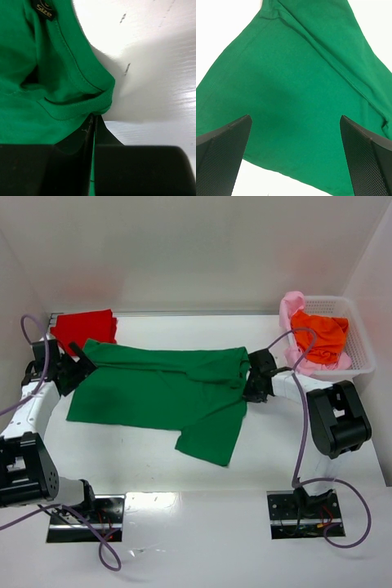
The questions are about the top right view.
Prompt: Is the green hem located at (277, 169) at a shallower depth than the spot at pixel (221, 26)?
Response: no

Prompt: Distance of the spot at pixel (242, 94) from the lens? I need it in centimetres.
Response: 24.7 centimetres

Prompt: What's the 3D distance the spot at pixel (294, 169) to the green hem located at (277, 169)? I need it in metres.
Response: 0.035 metres

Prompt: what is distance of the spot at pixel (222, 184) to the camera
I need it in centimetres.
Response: 9.8 centimetres

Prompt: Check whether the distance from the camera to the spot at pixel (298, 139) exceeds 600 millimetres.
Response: no

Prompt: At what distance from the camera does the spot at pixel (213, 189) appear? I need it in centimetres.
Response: 8.9 centimetres

